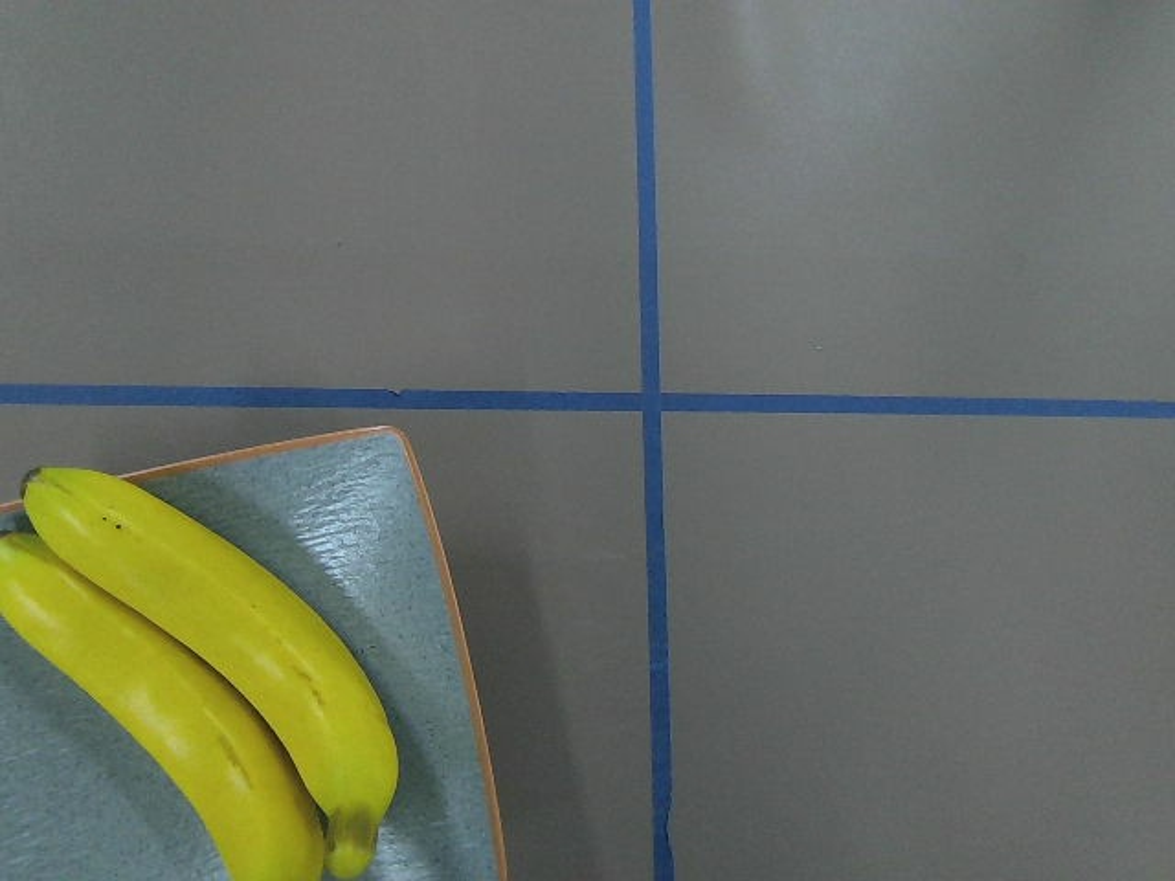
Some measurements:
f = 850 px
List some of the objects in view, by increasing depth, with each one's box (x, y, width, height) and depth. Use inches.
1. yellow banana: [0, 532, 323, 349], 13.2 in
2. yellow banana: [22, 468, 376, 411], 13.5 in
3. gray square plate: [0, 428, 505, 453], 14.8 in

